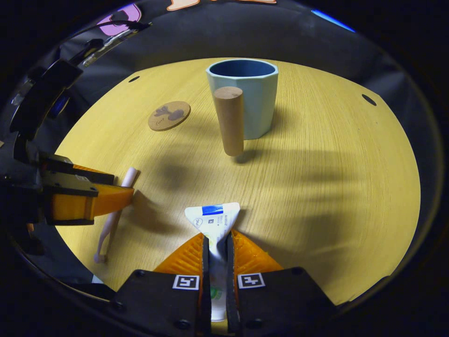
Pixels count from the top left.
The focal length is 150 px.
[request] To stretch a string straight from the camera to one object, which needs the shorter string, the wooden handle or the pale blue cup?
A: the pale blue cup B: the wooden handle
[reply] B
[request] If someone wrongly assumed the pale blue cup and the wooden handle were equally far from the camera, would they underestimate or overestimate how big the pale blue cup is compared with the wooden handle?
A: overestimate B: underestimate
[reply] B
